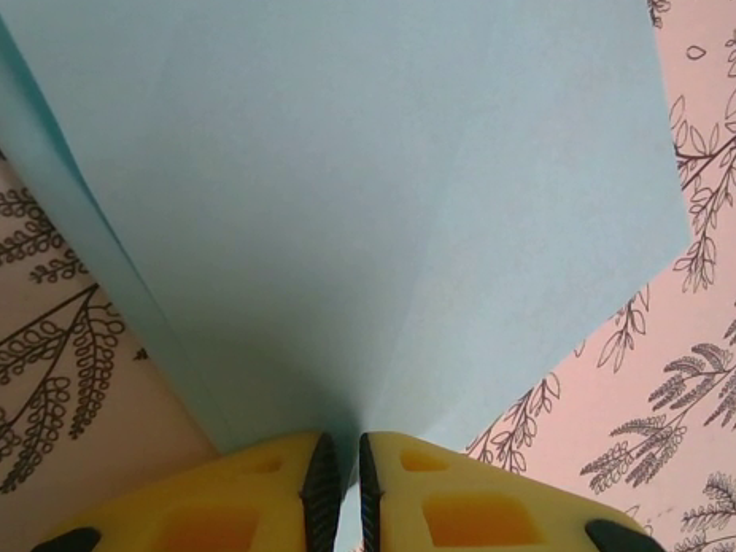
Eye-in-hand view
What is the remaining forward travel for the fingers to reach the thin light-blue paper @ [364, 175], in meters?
Roughly 0.011 m.
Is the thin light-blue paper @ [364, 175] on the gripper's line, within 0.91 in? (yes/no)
No.
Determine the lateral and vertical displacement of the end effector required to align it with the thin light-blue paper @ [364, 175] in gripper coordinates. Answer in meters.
Right by 0.003 m; up by 0.041 m.
